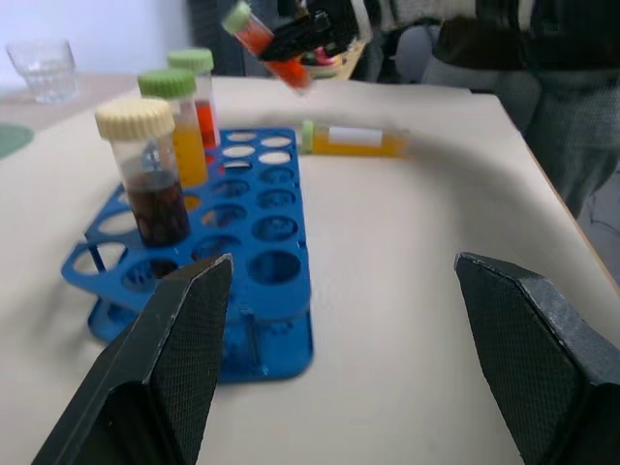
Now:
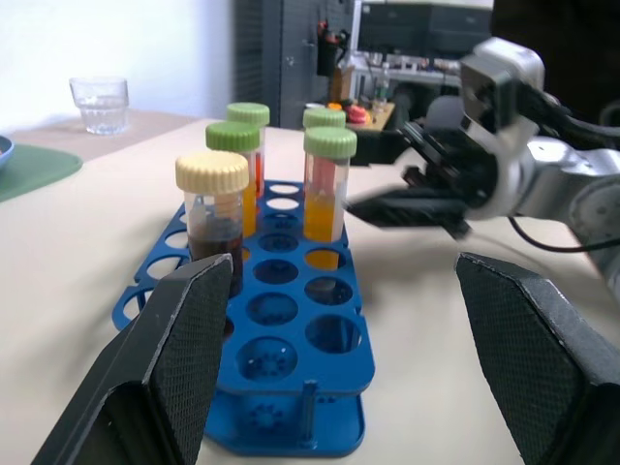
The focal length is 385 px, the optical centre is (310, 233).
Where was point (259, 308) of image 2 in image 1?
[204, 250]
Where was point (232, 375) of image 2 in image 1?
hidden
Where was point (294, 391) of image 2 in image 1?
[238, 322]
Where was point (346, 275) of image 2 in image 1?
[293, 213]
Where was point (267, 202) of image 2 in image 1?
[223, 152]
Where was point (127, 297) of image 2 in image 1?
[76, 253]
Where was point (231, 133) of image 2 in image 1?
[159, 80]
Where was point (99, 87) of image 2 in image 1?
[40, 51]
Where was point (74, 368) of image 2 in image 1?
[37, 328]
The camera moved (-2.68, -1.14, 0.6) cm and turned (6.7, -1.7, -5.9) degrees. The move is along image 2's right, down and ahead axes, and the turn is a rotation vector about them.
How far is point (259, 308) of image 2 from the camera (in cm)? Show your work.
Same point in image 1: (204, 250)
Lens distortion: small
With the camera's turn undone = (204, 250) rotated by (-6.7, 1.7, 5.9) degrees = (212, 285)
Shift in x = 212 - 259 = -47 px
Pixels from centre = 212 - 310 = -98 px
Depth = (focal length × move right - pixels from centre × move ahead) / shift = (385 × (-2.68) - (-98) × 0.6) / (-47) = (-1031.8 - (-58.8)) / (-47) = -973 / (-47) = 20.7 cm
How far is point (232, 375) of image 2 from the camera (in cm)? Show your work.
Same point in image 1: hidden, so can't triangulate
Estimated depth ≈ 16.7 cm
